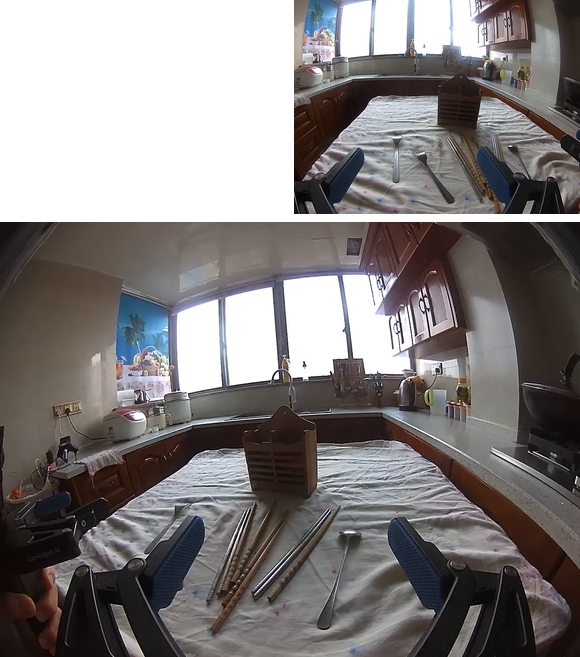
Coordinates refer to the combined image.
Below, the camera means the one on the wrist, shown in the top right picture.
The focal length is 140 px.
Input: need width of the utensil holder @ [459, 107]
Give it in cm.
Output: around 14.6 cm
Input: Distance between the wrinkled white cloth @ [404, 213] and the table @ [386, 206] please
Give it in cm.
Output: around 3.2 cm
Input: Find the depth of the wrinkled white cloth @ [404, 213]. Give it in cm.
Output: around 16.8 cm
